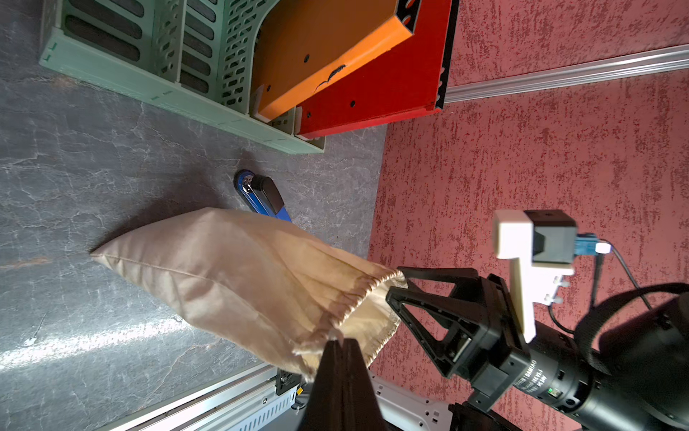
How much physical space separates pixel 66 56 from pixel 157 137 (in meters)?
0.107

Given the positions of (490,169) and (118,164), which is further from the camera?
(490,169)

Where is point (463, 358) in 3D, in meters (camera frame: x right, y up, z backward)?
(0.100, -0.111, -0.199)

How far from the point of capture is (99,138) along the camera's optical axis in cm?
26.5

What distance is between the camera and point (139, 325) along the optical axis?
12.24 inches

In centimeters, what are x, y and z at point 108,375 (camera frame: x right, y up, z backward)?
(-28.2, -18.2, -29.1)

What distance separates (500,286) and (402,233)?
0.588 metres

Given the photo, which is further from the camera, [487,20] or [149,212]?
[487,20]

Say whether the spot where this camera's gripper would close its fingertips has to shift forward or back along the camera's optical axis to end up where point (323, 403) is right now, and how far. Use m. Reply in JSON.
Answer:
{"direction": "back", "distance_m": 0.031}

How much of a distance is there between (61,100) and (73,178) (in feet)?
0.237

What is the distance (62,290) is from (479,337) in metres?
0.407

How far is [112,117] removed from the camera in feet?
0.893

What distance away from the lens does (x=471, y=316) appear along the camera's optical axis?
0.637 feet

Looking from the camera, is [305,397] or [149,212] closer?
[149,212]

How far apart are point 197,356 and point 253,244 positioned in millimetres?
306

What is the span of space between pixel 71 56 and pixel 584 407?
49.1 centimetres

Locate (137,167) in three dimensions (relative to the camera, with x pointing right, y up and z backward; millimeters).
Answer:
(-249, 54, -294)

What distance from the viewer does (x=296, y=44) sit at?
264 mm

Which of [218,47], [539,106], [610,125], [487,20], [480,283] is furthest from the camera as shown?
[539,106]

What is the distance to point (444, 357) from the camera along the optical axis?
207 millimetres

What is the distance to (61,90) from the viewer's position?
0.240m

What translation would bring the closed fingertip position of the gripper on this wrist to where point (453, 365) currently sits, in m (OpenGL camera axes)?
(0.093, -0.067, -0.106)

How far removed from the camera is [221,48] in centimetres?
35.2

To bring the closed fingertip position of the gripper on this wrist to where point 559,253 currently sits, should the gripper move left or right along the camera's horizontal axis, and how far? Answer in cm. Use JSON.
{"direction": "right", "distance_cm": 15.4}

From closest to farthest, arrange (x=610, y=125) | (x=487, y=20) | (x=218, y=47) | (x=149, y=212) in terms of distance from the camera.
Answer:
1. (x=149, y=212)
2. (x=218, y=47)
3. (x=487, y=20)
4. (x=610, y=125)

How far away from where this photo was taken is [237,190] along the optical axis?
0.403 meters

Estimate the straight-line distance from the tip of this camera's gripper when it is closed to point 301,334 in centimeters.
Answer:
4.1
